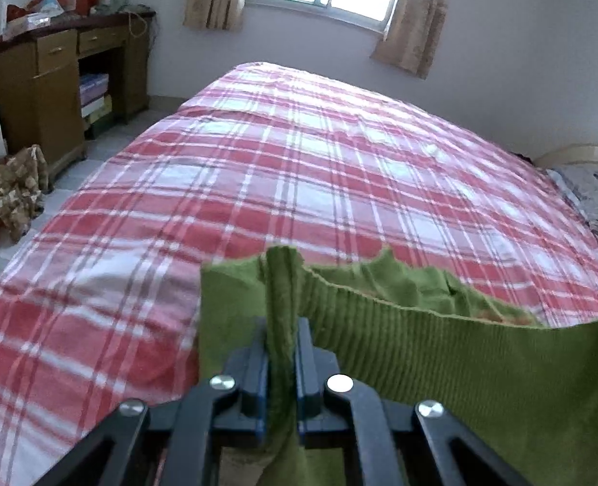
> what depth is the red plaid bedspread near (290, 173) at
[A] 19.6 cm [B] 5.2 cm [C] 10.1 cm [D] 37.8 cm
D
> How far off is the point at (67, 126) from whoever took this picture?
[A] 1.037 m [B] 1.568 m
A
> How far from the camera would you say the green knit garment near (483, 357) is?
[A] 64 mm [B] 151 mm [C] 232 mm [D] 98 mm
B
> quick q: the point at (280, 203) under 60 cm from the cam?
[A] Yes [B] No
A
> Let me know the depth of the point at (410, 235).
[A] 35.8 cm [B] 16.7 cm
A
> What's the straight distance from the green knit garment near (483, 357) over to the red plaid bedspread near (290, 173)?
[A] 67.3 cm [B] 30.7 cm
B
